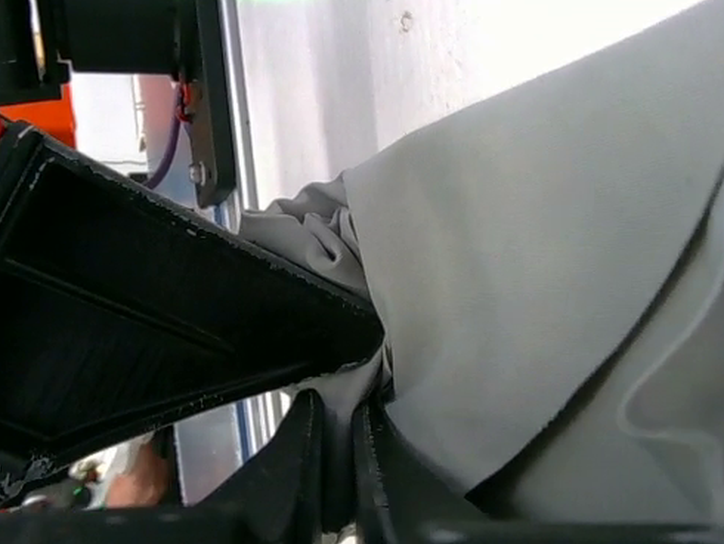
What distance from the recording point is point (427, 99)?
116mm

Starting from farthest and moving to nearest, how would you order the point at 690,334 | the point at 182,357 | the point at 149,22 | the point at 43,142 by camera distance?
1. the point at 149,22
2. the point at 182,357
3. the point at 43,142
4. the point at 690,334

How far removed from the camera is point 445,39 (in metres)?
0.108

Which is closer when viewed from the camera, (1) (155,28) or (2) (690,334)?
(2) (690,334)

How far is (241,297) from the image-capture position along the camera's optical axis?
0.120 meters

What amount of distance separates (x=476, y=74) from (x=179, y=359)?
0.079m

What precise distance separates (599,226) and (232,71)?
8.66 inches

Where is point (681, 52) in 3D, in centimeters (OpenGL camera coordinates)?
(3.8, 2.6, -7.0)

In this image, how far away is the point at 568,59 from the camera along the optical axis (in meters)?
0.082

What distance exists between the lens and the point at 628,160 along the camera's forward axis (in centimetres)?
8.1

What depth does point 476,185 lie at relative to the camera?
106 millimetres

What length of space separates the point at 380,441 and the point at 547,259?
0.042 metres

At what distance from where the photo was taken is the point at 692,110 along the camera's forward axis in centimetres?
7.2

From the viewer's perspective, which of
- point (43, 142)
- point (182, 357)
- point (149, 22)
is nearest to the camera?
point (43, 142)

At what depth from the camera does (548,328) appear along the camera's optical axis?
0.096m

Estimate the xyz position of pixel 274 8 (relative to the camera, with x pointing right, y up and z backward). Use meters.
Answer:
(-0.031, 0.094, -0.207)

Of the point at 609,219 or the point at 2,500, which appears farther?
the point at 2,500

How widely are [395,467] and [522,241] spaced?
1.69 inches

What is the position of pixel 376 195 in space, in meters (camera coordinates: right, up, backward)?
(0.003, 0.017, -0.131)

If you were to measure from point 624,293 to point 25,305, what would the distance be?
10.1cm

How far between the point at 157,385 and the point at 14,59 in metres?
0.208

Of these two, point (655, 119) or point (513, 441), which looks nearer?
point (655, 119)

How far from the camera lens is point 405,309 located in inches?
4.98
